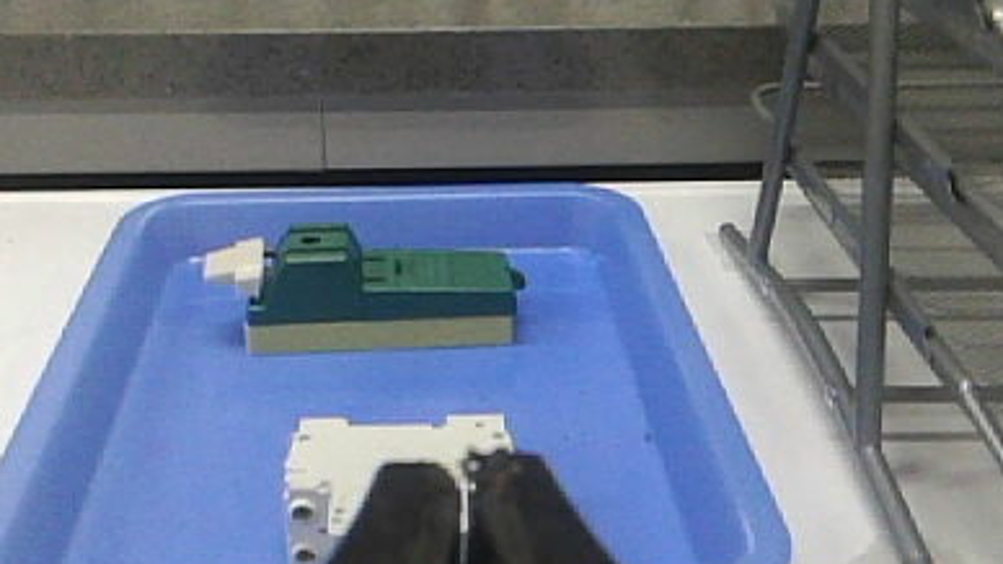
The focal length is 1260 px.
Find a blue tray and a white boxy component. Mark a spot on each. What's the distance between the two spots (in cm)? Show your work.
Blue tray: at (125, 531), depth ~ 45.3 cm
White boxy component: at (337, 454), depth ~ 43.2 cm
Offset across the image ~ 8.3 cm
Depth offset = 45.3 - 43.2 = 2.1 cm
Distance = sqrt(offset across the image**2 + depth offset**2) = sqrt(8.3**2 + 2.1**2) = 8.6 cm
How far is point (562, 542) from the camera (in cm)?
9.9
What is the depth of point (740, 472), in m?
0.435
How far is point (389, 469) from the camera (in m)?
0.118
